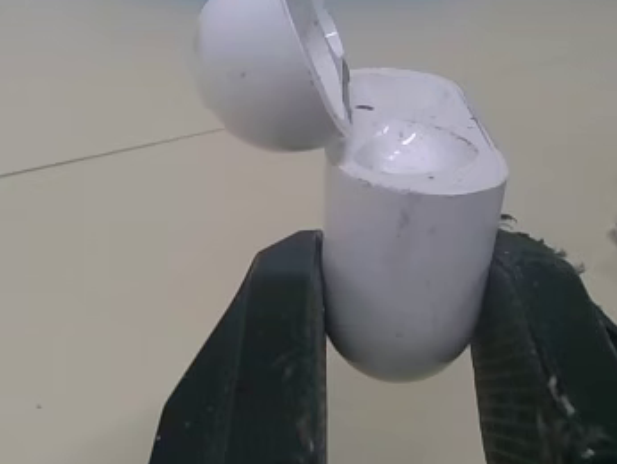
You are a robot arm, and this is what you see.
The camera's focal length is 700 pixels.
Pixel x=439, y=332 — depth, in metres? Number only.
0.079
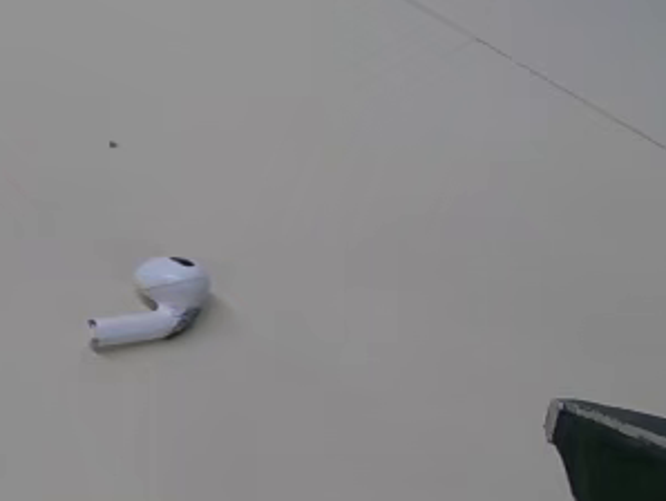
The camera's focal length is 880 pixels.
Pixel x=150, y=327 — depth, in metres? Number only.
0.184
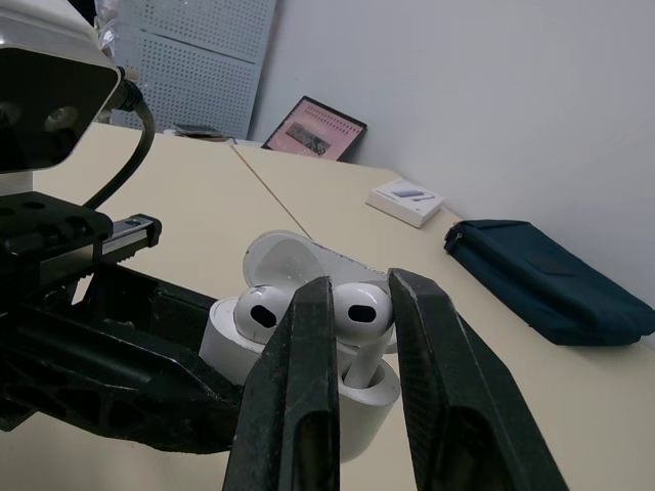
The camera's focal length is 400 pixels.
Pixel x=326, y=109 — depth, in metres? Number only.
1.079
